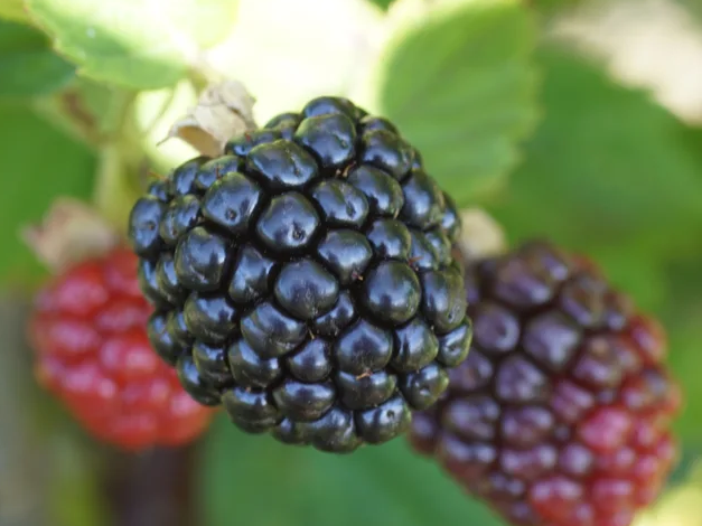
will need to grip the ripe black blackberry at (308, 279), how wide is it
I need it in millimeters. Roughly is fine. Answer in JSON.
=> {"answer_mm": 20}
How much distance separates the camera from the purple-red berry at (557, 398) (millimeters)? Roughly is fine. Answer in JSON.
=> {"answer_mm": 100}
